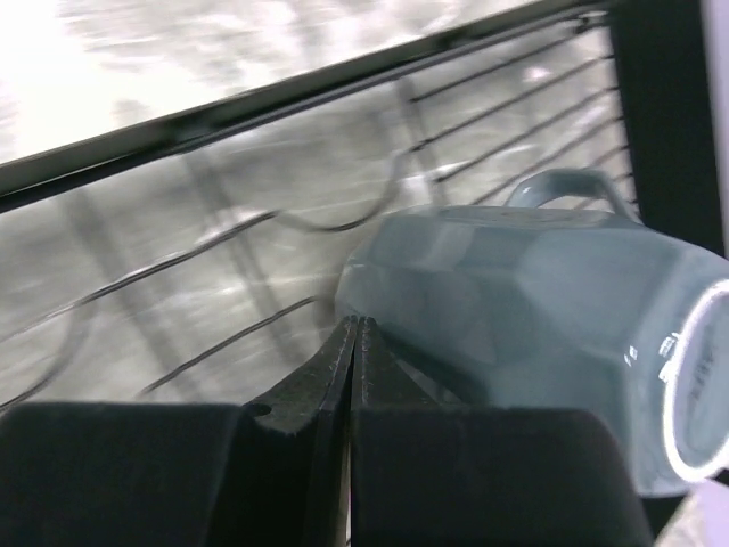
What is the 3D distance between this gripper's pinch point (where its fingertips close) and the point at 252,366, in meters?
0.062

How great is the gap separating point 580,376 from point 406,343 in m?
0.052

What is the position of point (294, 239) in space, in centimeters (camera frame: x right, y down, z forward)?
(-3.3, -1.3, 19.0)

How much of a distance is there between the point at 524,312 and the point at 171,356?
5.15 inches

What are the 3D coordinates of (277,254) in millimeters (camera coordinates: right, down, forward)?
(-40, -7, 187)

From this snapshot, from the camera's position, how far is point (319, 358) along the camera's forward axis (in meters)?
0.103

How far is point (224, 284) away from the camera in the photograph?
177 mm

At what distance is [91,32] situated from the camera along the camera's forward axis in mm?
146

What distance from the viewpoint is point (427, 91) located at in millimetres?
219

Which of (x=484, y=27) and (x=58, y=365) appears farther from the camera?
(x=484, y=27)

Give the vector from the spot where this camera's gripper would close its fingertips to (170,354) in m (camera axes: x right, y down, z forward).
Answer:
(-0.072, 0.013, 0.019)

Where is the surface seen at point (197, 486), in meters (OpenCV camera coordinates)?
(-0.012, 0.014, 0.030)

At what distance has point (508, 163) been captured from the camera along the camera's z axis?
0.829 feet

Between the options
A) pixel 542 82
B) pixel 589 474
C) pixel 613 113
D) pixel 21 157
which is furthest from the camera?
pixel 613 113

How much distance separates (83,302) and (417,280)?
114 mm

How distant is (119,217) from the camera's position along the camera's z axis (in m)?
0.156

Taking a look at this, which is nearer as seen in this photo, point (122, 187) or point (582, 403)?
point (582, 403)

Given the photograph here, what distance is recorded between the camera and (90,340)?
0.155 m

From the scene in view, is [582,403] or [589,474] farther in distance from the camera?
[582,403]

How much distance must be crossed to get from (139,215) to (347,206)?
8.4 centimetres

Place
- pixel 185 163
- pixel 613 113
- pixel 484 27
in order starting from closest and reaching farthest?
pixel 185 163 → pixel 484 27 → pixel 613 113

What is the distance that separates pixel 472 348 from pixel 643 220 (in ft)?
0.788

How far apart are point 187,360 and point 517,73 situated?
224mm

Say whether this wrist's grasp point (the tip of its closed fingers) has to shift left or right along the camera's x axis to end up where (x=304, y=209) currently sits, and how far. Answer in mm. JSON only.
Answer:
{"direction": "left", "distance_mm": 24}

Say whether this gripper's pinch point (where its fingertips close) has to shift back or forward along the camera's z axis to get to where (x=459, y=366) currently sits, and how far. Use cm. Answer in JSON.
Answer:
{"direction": "back", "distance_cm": 3.2}

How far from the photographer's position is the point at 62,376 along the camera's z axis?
151mm

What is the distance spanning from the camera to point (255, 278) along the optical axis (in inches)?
7.20
